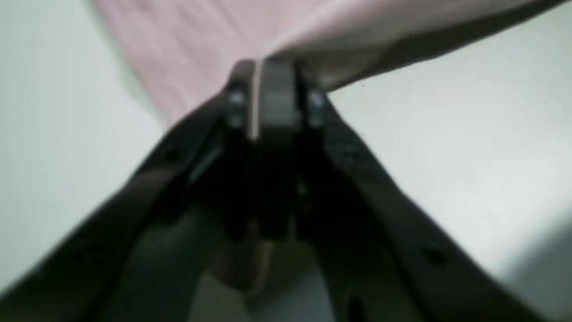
Operator: Can you tell how far the surface at x=80, y=69 is from the camera?
A) 0.211 meters
B) 0.136 meters
Robot: A) 0.211 meters
Operator: Give the depth of the surface at x=24, y=84 relative to the camera.
A) 0.145 meters
B) 0.220 meters
C) 0.095 meters
D) 0.063 meters
Robot: B) 0.220 meters
Operator: What's the distance from my viewpoint to the surface at x=105, y=41?
A) 0.207 meters
B) 0.108 meters
Robot: A) 0.207 meters
Operator: Check whether the distance from the camera to the surface at x=122, y=76 is below 0.13 meters.
A) No
B) Yes
Robot: A) No
